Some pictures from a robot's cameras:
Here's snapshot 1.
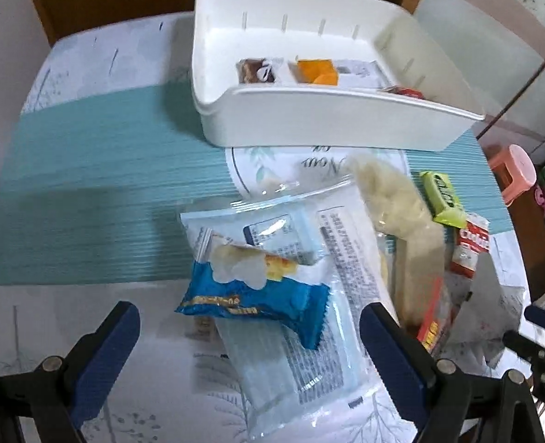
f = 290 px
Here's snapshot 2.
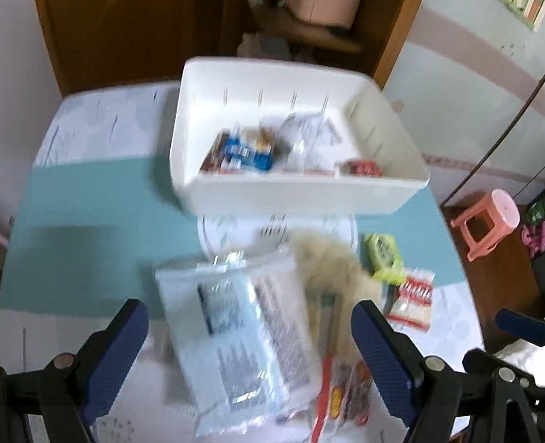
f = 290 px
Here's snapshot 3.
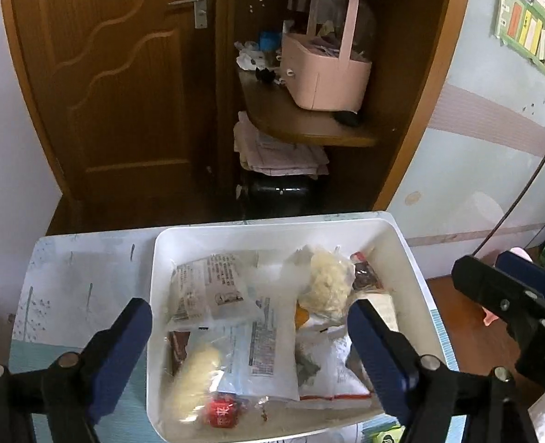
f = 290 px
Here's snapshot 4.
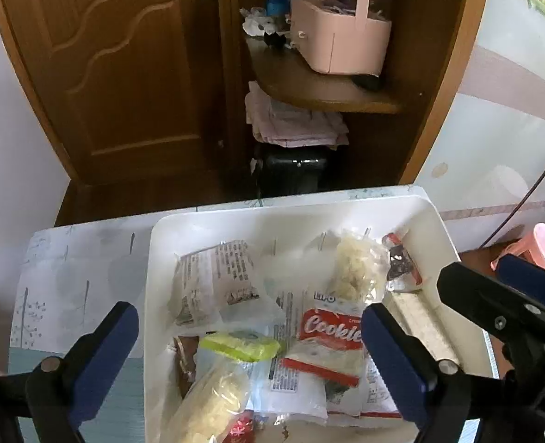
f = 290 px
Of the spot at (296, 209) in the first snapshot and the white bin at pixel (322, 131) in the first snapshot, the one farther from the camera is the white bin at pixel (322, 131) in the first snapshot.
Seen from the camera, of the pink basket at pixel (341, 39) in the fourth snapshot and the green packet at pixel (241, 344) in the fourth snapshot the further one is the pink basket.
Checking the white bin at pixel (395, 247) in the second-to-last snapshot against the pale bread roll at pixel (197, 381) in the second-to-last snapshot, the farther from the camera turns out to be the white bin.
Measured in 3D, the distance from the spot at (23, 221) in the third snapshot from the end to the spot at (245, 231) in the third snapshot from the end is 12.4 inches.
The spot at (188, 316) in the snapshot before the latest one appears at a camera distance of 11.2 inches.
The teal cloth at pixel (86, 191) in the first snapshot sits 9.0 inches from the camera.
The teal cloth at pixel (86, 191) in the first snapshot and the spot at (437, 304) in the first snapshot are 12.7 inches apart.
